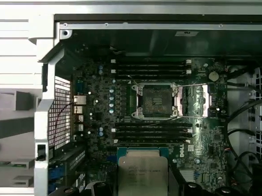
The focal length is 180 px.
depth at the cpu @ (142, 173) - 14.8 cm
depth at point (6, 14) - 39.4 cm
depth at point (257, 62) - 35.7 cm
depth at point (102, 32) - 22.8 cm
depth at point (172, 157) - 35.3 cm
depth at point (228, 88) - 37.3 cm
